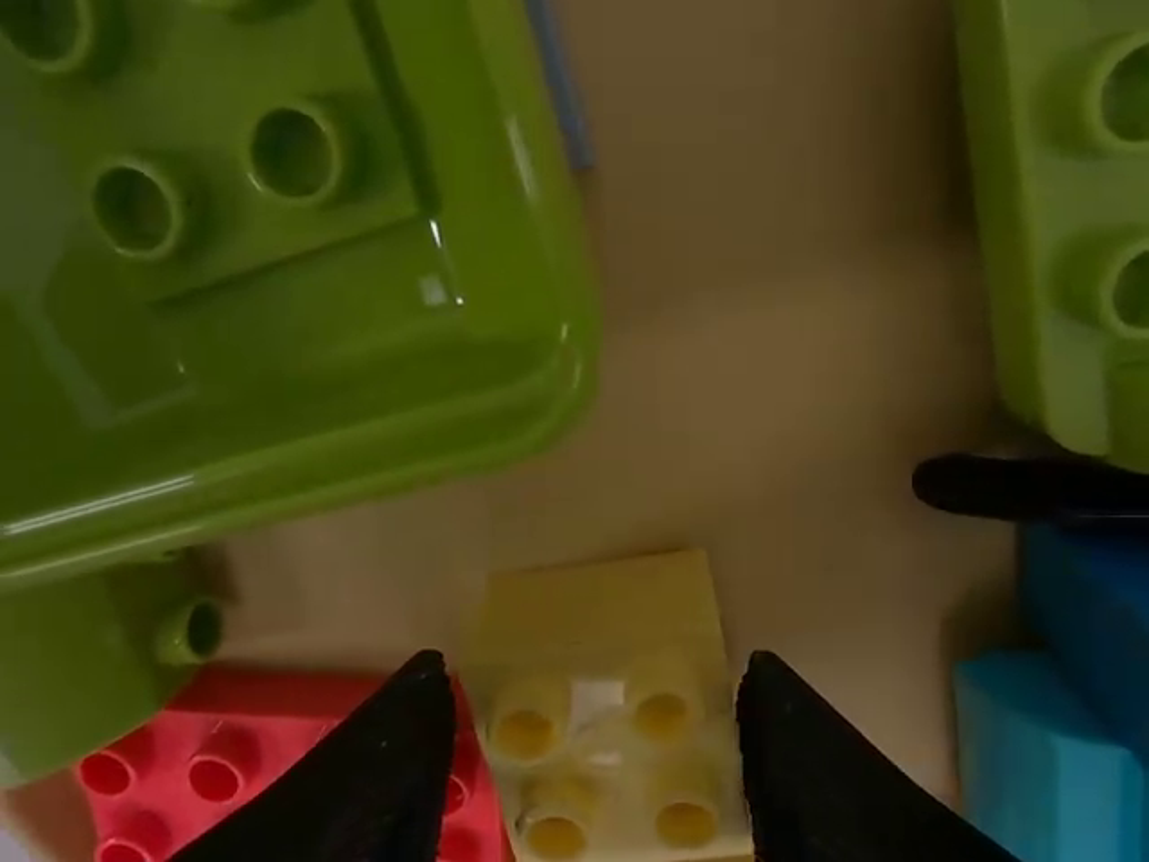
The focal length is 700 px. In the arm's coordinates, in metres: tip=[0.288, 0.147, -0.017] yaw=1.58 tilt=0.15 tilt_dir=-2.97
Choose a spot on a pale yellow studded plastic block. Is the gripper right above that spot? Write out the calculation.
Pale yellow studded plastic block: pixel (602, 613)
Where the gripper would land: (593, 692)
Gap right in the image ≈ 0.001 m
Gap up in the image ≈ 0.014 m
Image right, in the arm's axes = (cos(yaw), sin(yaw)) = (cos(1.58), sin(1.58)) = (-0.009, 1.000)
Image up, in the arm's axes = (-sin(yaw), cos(yaw)) = (-1.000, -0.009)
Move = gap right · image right + gap up · image up = 0.001 · (-0.009, 1.000) + 0.014 · (-1.000, -0.009) = (-0.014, 0.001) m
New position = tip + move = (0.288, 0.147) + (-0.014, 0.001) = (0.274, 0.148) m
Length of the move = √((-0.014)² + 0.001²) = 0.014 m
Lined up (within 0.02 m)? 0.014 < 0.02, so yes
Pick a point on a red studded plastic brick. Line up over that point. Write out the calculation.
Red studded plastic brick: pixel (245, 717)
Where the gripper would land: (593, 692)
Gap right in the image ≈ -0.050 m
Gap up in the image ≈ -0.007 m
Image right, in the arm's axes = (cos(yaw), sin(yaw)) = (cos(1.58), sin(1.58)) = (-0.009, 1.000)
Image up, in the arm's axes = (-sin(yaw), cos(yaw)) = (-1.000, -0.009)
Move = gap right · image right + gap up · image up = -0.050 · (-0.009, 1.000) + (-0.007) · (-1.000, -0.009) = (0.007, -0.050) m
New position = tip + move = (0.288, 0.147) + (0.007, -0.050) = (0.295, 0.097) m
Length of the move = √(0.007² + (-0.050)²) = 0.050 m
Lined up before moving (within 0.02 m)? 0.050 ≥ 0.02, so no
